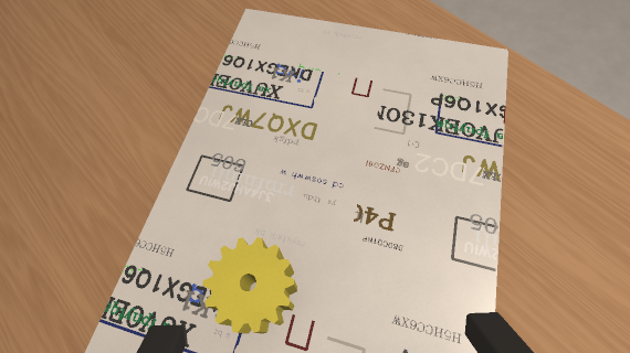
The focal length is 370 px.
- So if I just push forward from here, do I pass within 1.5 cm of the gear? Write 1 for yes and 0 for no.
= 0
- In the wrist-mounted camera's frame, is an up or a down shift needed to point at the book?
= up
- What distance along the pointing axis separates the jaws from the point at (x=140, y=259)? Use cm.
= 6.6
- For the fingertips, which is closer: the point at (x=189, y=56) or the point at (x=235, y=275)?
= point at (x=235, y=275)
